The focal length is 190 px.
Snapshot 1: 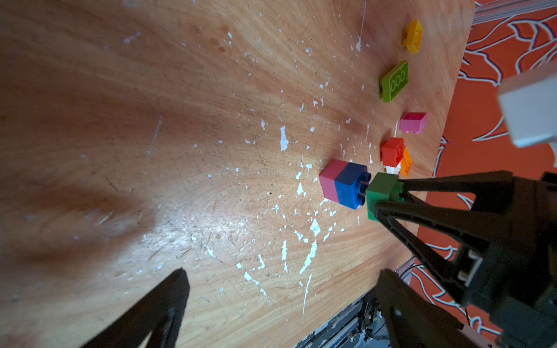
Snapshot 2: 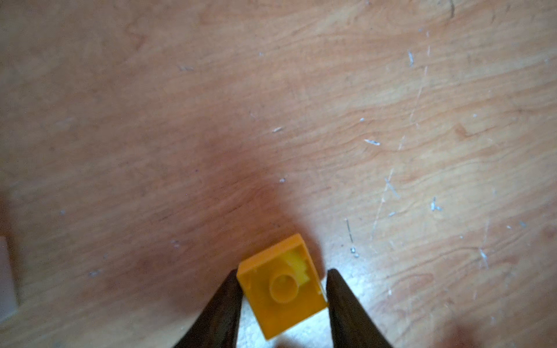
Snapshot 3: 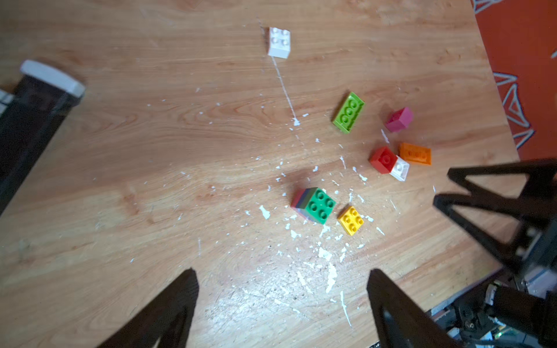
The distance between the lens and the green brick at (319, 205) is 10 inches.
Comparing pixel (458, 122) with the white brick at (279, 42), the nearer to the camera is the white brick at (279, 42).
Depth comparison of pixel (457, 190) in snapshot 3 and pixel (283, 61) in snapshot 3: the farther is pixel (457, 190) in snapshot 3.
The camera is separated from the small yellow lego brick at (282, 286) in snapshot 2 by 3 inches.
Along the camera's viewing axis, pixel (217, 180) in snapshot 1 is 5 inches out.
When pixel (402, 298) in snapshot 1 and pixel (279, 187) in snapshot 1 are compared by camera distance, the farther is pixel (279, 187) in snapshot 1.
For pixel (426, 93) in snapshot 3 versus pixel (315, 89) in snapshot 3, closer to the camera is pixel (315, 89) in snapshot 3.
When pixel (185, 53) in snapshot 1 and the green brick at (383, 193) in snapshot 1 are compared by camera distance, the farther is the green brick at (383, 193) in snapshot 1.
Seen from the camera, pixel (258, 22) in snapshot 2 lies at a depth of 4 inches.
